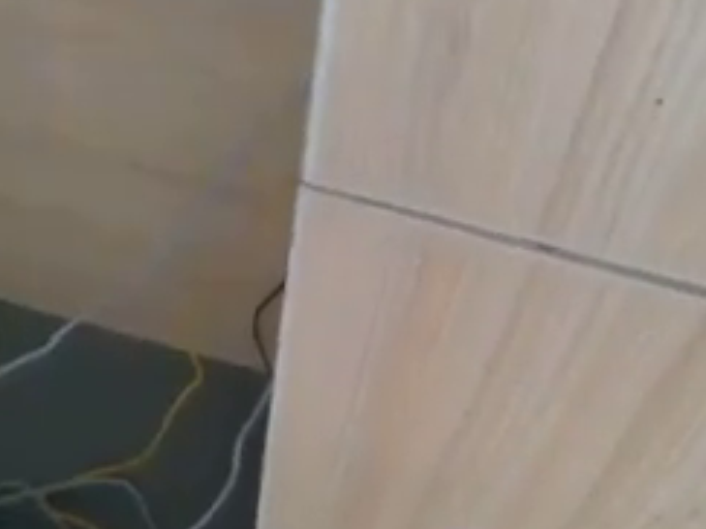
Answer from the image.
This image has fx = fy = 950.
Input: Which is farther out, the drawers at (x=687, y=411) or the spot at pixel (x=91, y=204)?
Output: the spot at pixel (x=91, y=204)
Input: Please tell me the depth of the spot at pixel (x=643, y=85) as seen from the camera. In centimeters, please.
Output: 33.2 centimeters
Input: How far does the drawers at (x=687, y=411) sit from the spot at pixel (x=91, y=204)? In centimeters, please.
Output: 80.7 centimeters
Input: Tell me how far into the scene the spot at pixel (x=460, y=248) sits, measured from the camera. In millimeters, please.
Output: 411 millimeters
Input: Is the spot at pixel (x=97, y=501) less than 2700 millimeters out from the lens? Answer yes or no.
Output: yes
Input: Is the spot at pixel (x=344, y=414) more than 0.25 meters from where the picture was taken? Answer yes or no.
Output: yes
